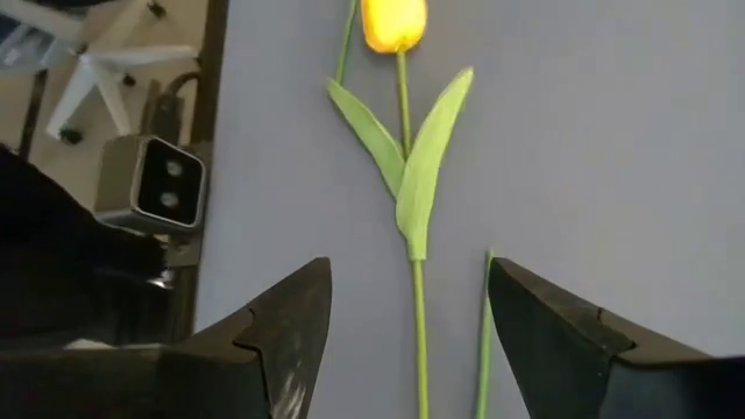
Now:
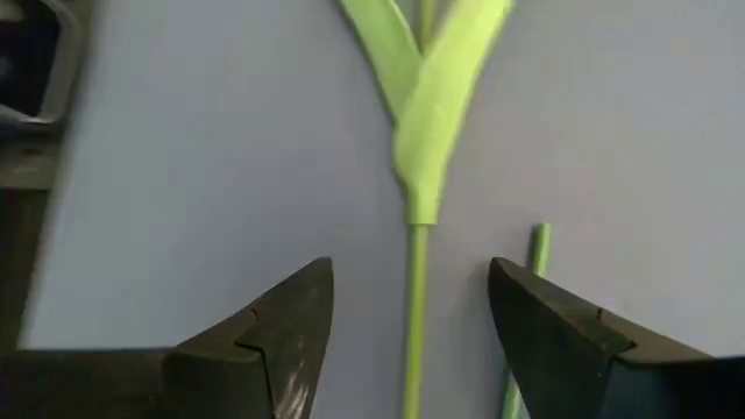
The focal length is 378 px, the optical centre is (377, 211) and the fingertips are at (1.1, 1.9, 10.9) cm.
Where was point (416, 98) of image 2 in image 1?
[404, 186]
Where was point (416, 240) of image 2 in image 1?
[415, 271]
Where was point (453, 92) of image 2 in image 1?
[427, 178]
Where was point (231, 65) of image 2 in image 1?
[294, 176]
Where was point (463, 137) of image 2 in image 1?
[438, 202]
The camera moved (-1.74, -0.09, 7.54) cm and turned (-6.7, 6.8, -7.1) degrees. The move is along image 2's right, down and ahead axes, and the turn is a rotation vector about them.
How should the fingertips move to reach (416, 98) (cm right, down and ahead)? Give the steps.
Same point in image 1: (404, 186)
Lens distortion: small
Corrected for the turn = (404, 186) rotated by (6.7, -6.8, 7.1) degrees = (365, 142)
Disparity in x = 365 - 416 = -51 px
Pixels from centre = 365 - 377 = -12 px
Depth = (focal length · move right - pixels from centre · move ahead) / disparity = (378 · (-1.74) - (-12) · 7.54) / (-51) = (-657.72 - (-90.48)) / (-51) = -567.24 / (-51) = 11.1 cm
Right of the camera = (x - centre x) · depth / focal length = (416 - 377) · 11.1 / 378 = 1.1 cm
Down from the camera = (y - centre y) · depth / focal length = (98 - 211) · 11.1 / 378 = -3.3 cm
Offset = (right, down, depth) - fingertips = (1.1, -3.3, 11.1) - (1.1, 1.9, 10.9) = (0.0, -5.2, 0.2) cm
Would closing now pinch that exact spot? no
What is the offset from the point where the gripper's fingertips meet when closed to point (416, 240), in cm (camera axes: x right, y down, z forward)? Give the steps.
Same point in image 1: (415, 271)
Lens distortion: small
Corrected for the turn = (415, 271) rotated by (6.7, -6.8, 7.1) degrees = (365, 228)
Disparity in x = 365 - 416 = -51 px
Pixels from centre = 365 - 377 = -12 px
Depth = (focal length · move right - pixels from centre · move ahead) / disparity = (378 · (-1.74) - (-12) · 7.54) / (-51) = (-657.72 - (-90.48)) / (-51) = -567.24 / (-51) = 11.1 cm
Right of the camera = (x - centre x) · depth / focal length = (416 - 377) · 11.1 / 378 = 1.1 cm
Down from the camera = (y - centre y) · depth / focal length = (240 - 211) · 11.1 / 378 = 0.9 cm
Offset = (right, down, depth) - fingertips = (1.1, 0.9, 11.1) - (1.1, 1.9, 10.9) = (0.0, -1.0, 0.2) cm
Would closing now pinch that exact spot? maybe
